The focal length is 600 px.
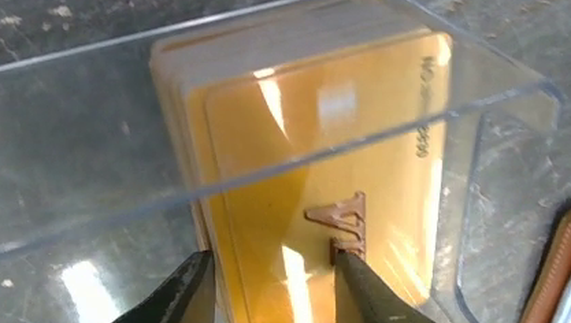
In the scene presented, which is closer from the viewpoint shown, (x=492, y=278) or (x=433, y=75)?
(x=433, y=75)

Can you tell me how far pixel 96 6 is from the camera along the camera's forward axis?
13.0 cm

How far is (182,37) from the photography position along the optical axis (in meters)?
0.13

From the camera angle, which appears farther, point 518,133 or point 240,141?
point 518,133

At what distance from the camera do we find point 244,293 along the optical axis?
0.14 metres

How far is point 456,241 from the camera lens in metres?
0.22

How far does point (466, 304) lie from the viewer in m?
0.24

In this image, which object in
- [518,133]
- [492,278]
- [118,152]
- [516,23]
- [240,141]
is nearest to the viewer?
[240,141]

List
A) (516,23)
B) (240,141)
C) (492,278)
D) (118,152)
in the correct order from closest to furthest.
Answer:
(240,141), (118,152), (516,23), (492,278)

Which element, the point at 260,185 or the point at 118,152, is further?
the point at 118,152

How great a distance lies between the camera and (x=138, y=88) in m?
0.14

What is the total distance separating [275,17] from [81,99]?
0.162ft

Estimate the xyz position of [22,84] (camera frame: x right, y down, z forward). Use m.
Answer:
(-0.059, -0.017, 0.133)

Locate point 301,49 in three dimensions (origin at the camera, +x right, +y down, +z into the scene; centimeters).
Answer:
(0.3, -2.2, 12.0)

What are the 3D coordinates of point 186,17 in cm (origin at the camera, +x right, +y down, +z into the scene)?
(-2.3, -3.3, 13.8)

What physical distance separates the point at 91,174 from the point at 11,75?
0.03 m

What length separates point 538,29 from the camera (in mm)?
178

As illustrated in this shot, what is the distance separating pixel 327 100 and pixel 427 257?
0.06 metres

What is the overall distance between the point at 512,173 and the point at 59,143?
0.15 meters

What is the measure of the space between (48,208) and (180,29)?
58mm

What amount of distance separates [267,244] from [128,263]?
0.06m

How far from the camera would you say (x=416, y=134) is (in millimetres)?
133

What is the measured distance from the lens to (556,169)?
0.22 meters
